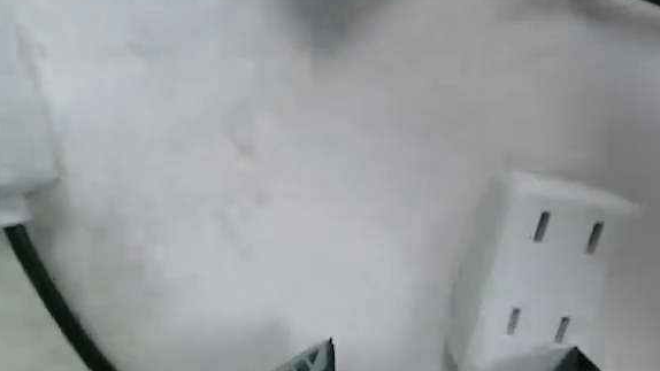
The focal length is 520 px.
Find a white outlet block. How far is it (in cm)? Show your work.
Location: (528, 291)
Endpoints: (466, 256), (597, 309)
Size in pixels = √((597 - 466)² + (309 - 256)²) = 141 px
True size ≈ 3.3 cm
Depth = focal length × true size / size in pixels = 520 × 3.3 / 141 = 12.2 cm
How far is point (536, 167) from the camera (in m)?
0.122
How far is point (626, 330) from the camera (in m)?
0.134
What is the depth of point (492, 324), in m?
0.125
